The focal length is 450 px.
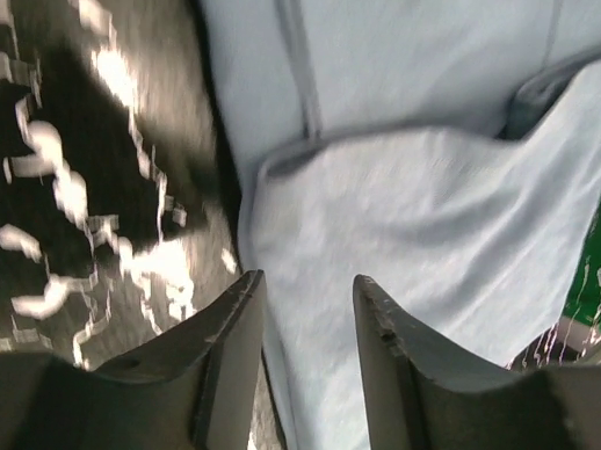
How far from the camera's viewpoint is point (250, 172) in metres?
0.161

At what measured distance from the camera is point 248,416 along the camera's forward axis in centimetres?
12.1

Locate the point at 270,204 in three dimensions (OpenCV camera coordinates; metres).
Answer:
(-0.010, -0.007, 0.159)

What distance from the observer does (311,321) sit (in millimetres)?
186

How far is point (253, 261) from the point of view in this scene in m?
0.170

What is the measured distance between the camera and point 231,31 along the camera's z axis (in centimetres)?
14.3

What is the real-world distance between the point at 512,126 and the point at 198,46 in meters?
0.158

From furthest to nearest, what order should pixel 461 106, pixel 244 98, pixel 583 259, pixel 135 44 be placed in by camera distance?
pixel 583 259 > pixel 461 106 > pixel 244 98 > pixel 135 44

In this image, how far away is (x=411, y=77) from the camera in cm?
18.2

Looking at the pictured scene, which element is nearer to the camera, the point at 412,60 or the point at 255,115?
the point at 255,115

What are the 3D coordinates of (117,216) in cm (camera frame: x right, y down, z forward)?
(-5.9, -0.3, 14.7)

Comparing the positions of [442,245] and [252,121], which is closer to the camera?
[252,121]

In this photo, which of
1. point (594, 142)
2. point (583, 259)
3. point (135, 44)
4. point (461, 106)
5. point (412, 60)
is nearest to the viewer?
point (135, 44)

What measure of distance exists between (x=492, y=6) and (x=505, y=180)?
8.0cm

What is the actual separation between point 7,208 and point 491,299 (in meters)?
0.245

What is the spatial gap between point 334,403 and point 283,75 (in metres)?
0.150

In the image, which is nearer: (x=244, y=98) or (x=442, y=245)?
(x=244, y=98)

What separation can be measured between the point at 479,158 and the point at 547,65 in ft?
0.242

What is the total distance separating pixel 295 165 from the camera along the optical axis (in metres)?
0.162

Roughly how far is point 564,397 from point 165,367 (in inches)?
2.29

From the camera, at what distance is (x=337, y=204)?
0.575ft

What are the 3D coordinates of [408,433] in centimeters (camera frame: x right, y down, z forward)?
(1.7, 3.2, 6.8)

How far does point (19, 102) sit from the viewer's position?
0.122 metres
